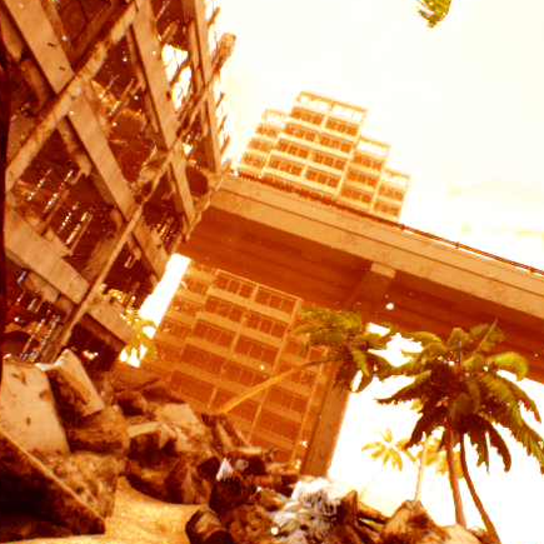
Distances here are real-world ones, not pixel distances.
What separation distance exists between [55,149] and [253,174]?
4888 cm

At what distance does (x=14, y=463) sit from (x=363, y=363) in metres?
18.1

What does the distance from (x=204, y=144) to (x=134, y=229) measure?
6.65 m

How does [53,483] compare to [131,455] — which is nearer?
[53,483]

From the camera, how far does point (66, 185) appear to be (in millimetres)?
9646

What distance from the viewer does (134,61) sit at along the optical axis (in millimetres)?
10503

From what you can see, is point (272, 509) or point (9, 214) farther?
point (9, 214)

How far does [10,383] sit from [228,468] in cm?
415

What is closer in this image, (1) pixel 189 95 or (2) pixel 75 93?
(2) pixel 75 93

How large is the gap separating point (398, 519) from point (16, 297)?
15.6 m

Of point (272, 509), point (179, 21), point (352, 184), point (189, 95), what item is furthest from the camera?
point (352, 184)

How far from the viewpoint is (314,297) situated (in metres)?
38.0

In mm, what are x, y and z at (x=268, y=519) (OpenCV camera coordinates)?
(-74, 4492, 7143)

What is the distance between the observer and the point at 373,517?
990 centimetres

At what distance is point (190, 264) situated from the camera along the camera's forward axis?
170 feet

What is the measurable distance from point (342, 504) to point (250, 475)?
3888 millimetres

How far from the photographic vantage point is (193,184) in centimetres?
2086

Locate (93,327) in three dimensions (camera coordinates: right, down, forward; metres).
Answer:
(-5.92, 1.83, 13.02)

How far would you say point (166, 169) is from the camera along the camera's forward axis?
14440mm

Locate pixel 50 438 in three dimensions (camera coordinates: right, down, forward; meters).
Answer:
(-3.72, 2.79, 6.54)

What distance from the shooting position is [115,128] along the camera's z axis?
1938cm

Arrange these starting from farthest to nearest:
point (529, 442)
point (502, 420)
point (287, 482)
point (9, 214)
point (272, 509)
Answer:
point (502, 420) > point (529, 442) > point (287, 482) > point (9, 214) > point (272, 509)

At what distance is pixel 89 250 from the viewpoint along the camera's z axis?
1722 cm
